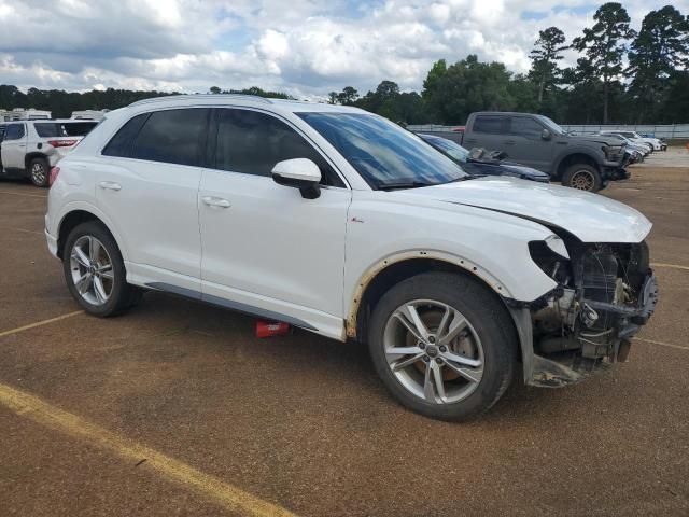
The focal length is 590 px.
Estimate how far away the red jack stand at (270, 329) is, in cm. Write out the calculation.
Opposite edges: (255, 328), (289, 330)
Actual span ~ 24.5 cm
Span in the image = sqrt((289 - 255)**2 + (330 - 328)**2) = 34 px
Distance from the camera = focal length * actual span / span in the image = 590 * 24.5 / 34 = 425.1 cm
